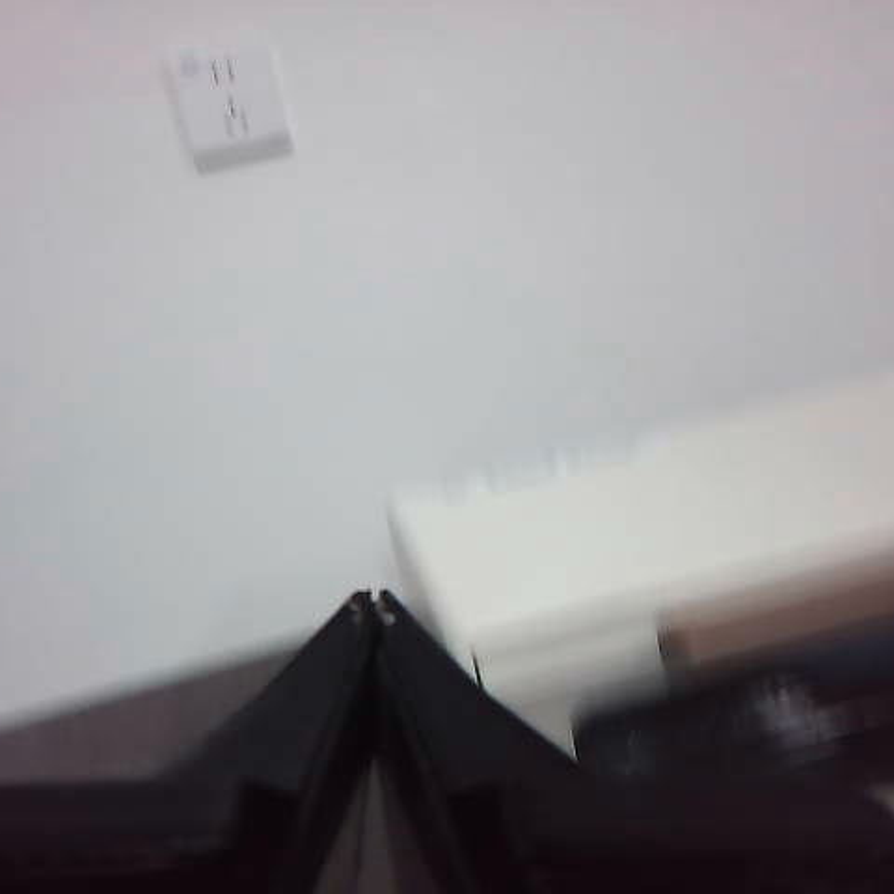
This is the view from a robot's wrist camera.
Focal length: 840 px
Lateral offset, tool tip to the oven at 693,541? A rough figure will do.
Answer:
From here, 14 cm to the right.
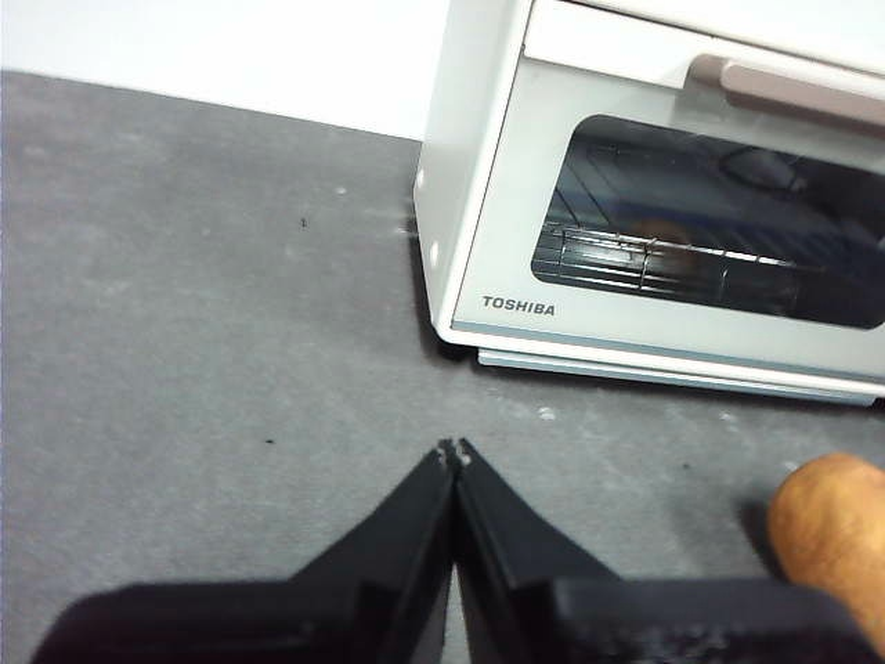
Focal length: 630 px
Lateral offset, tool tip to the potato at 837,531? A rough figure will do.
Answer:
From here, 16 cm to the right.
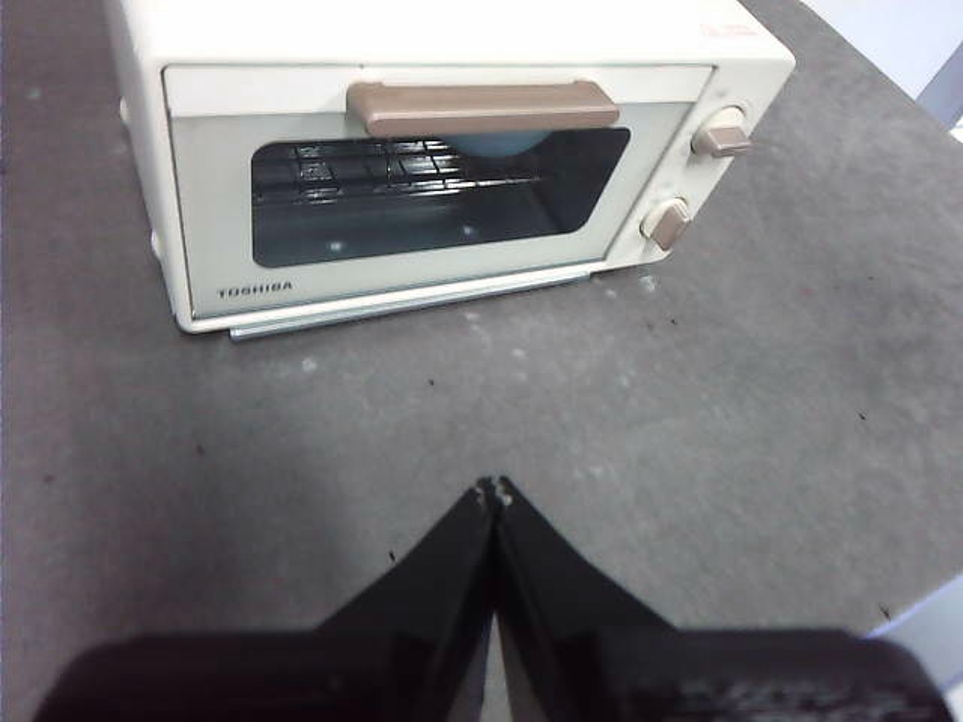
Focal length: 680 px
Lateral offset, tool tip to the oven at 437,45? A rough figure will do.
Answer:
From here, 3 cm to the left.
